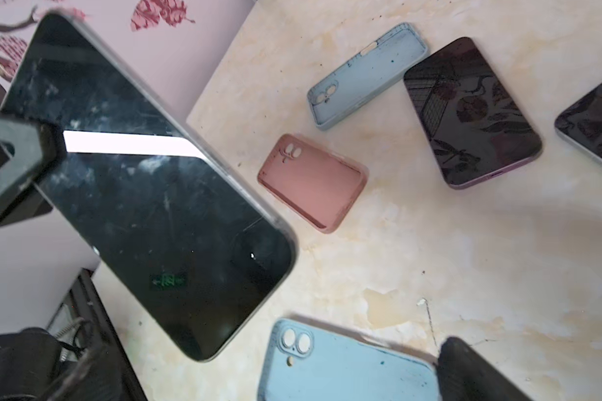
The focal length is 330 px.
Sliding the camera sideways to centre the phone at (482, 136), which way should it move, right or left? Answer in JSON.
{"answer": "right"}
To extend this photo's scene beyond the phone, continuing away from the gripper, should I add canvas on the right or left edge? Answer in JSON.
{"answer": "right"}
